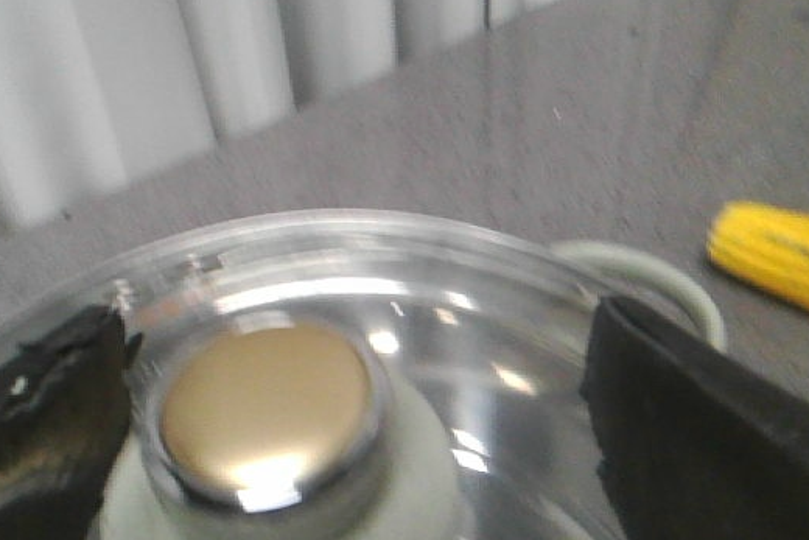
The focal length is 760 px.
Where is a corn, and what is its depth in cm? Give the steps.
Location: (794, 254)
Endpoints: (776, 295), (793, 213)
Span in pixels = √((793 − 776)² + (295 − 213)²) = 84 px
Physical span ≈ 4.2 cm
Distance from the camera = focal length × physical span / span in pixels = 760 × 4.2 / 84 = 38.0 cm
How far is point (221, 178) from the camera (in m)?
0.550
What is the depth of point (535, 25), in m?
0.716
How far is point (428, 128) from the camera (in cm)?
58.3
